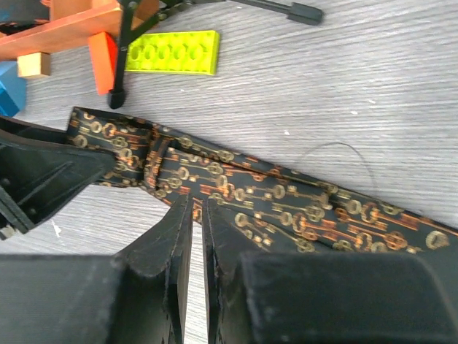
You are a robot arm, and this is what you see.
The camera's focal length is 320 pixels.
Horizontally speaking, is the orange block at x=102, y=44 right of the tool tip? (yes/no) No
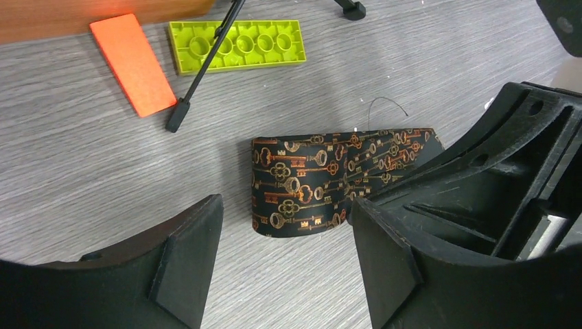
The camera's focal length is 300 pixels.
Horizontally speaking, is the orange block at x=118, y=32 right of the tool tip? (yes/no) No
